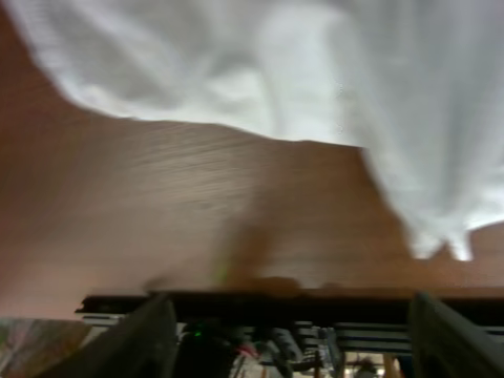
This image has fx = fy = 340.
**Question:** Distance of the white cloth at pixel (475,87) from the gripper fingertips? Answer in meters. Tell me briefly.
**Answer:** My estimate: 0.143 m.

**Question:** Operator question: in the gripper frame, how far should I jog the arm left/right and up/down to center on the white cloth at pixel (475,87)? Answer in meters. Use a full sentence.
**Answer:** It's 0.090 m to the right and 0.044 m up in the gripper's frame.

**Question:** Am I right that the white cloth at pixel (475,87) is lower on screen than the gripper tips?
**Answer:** No.

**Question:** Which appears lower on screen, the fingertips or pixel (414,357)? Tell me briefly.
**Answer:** In the frame, pixel (414,357) appears lower than the fingertips.

